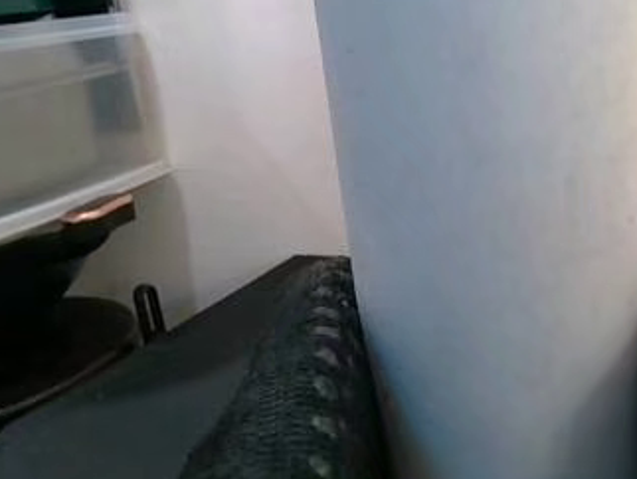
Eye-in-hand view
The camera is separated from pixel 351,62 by 71 millimetres.
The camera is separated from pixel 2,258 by 590 millimetres.
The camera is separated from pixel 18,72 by 642 millimetres.
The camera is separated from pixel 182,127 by 772 millimetres.
